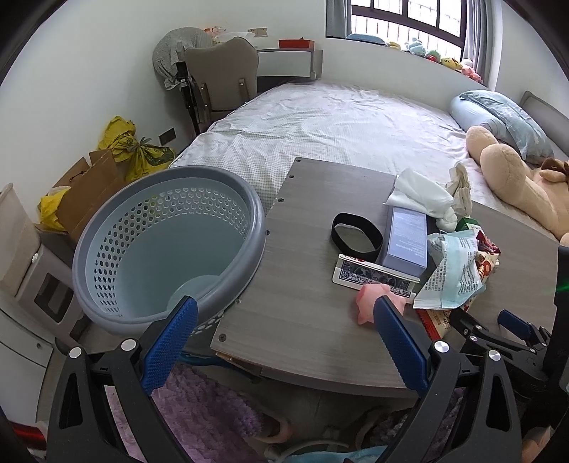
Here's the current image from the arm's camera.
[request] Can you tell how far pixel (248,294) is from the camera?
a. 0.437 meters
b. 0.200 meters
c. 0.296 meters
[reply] b. 0.200 meters
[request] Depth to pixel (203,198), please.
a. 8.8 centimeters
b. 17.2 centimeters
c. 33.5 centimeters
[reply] c. 33.5 centimeters
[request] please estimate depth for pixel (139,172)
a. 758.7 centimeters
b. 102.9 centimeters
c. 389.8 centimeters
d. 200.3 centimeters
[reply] b. 102.9 centimeters
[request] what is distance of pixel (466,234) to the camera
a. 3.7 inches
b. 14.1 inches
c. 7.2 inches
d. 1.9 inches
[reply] c. 7.2 inches
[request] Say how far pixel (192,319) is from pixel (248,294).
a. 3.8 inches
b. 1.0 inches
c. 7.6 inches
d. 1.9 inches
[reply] a. 3.8 inches
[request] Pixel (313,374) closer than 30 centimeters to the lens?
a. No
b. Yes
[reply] b. Yes
